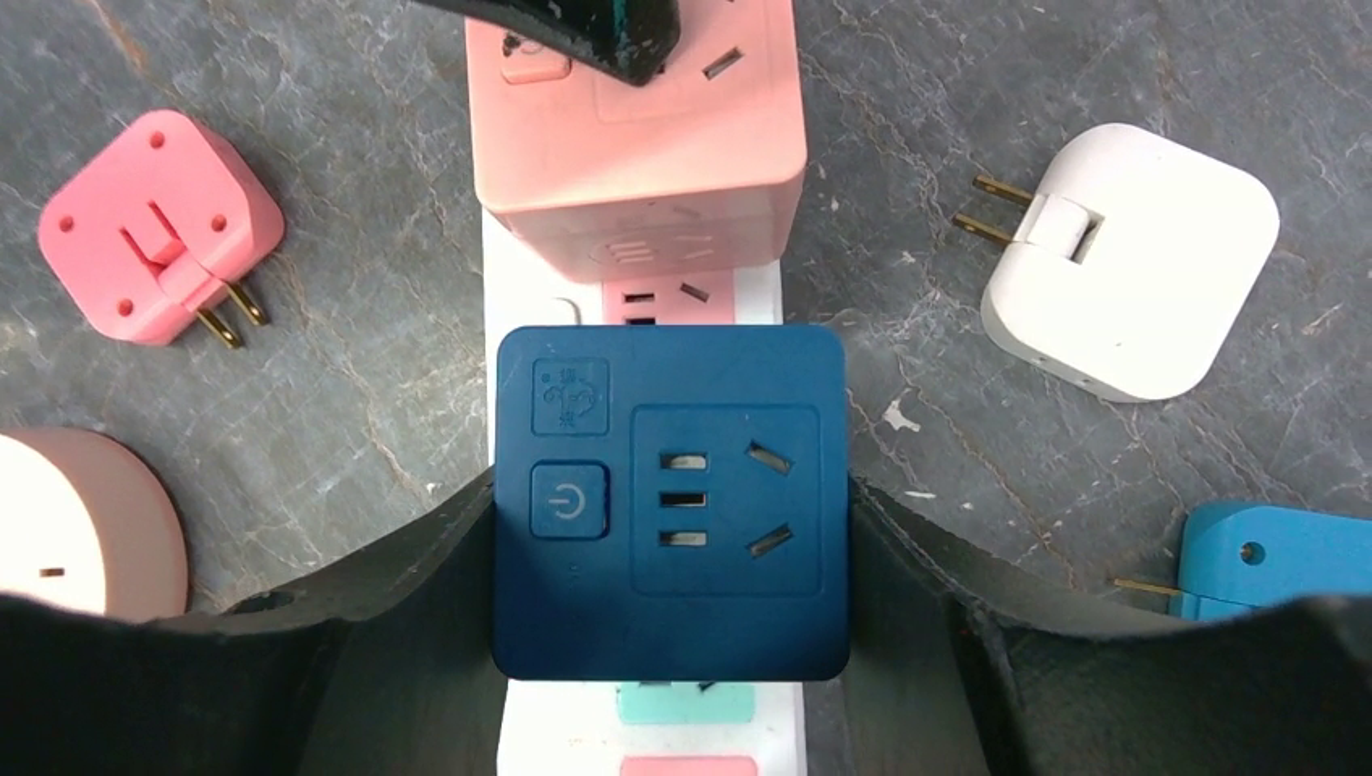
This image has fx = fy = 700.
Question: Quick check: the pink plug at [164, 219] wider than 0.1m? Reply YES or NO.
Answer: NO

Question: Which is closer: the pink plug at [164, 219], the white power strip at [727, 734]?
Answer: white power strip

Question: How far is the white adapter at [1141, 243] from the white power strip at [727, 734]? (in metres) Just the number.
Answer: 0.163

